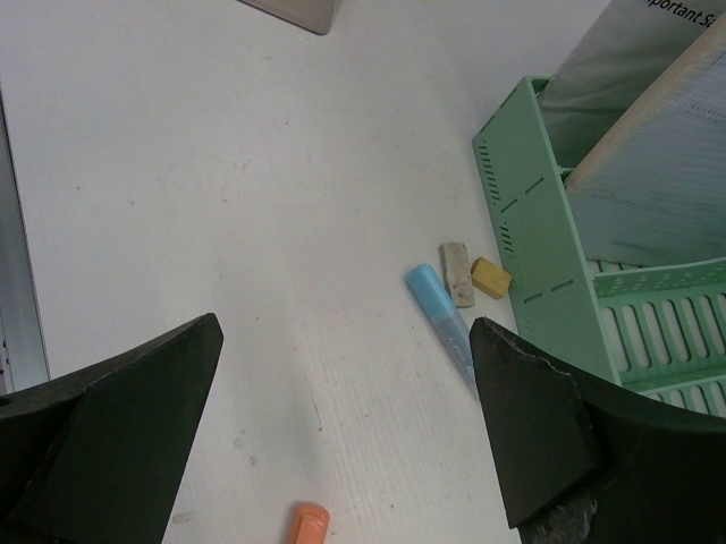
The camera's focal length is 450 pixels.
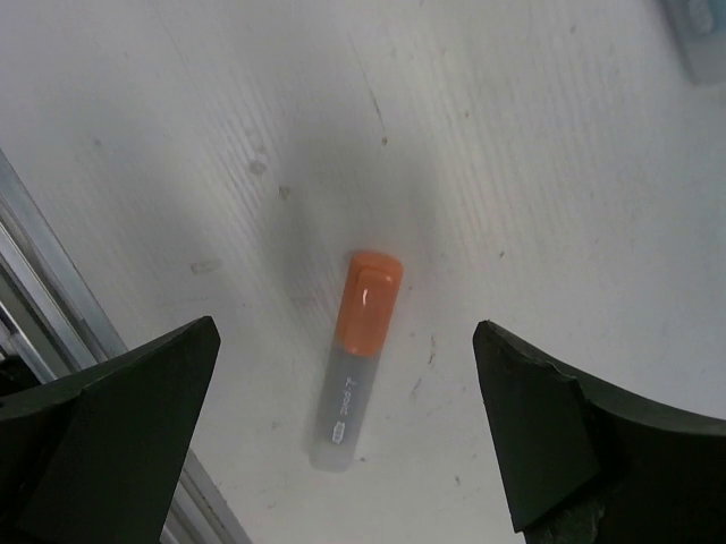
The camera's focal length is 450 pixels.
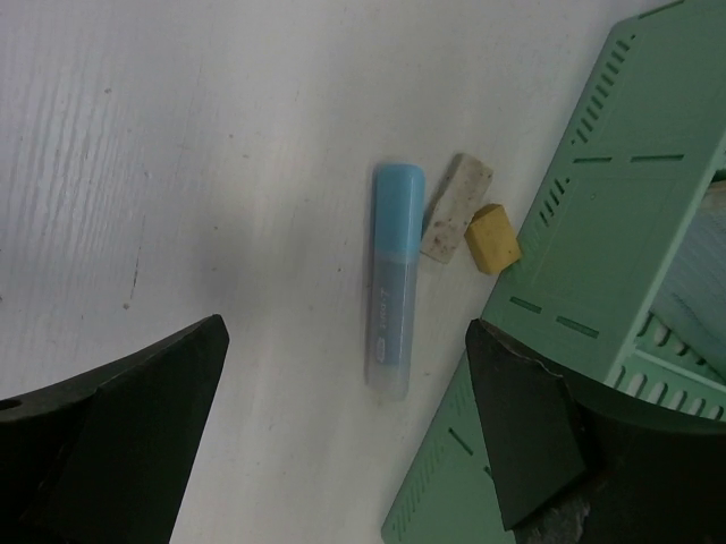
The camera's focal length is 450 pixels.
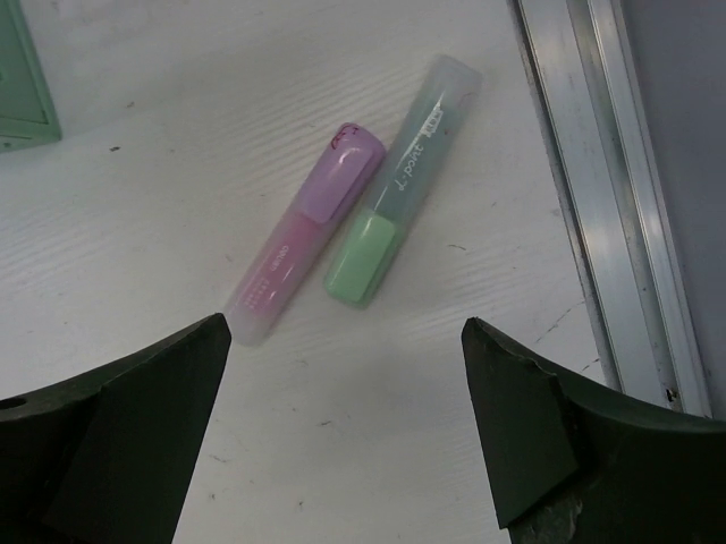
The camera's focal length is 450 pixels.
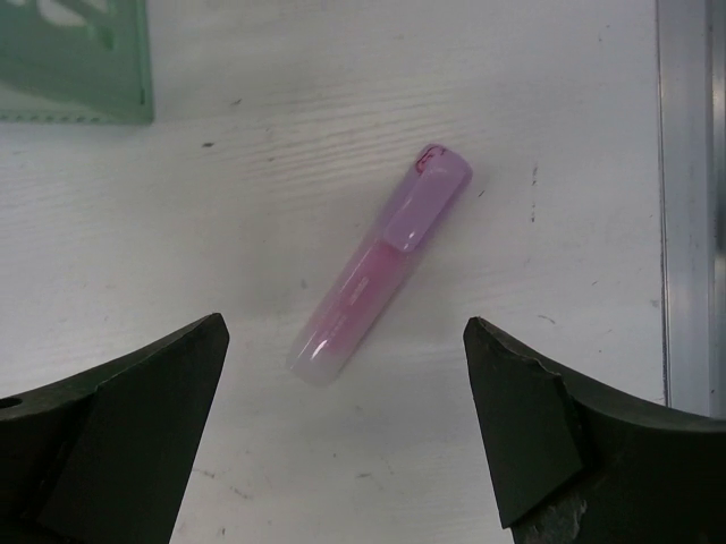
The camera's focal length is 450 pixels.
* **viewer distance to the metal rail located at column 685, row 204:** 19.7 centimetres.
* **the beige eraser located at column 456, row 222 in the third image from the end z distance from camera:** 22.5 centimetres.
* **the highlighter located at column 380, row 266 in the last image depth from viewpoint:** 19.2 centimetres.
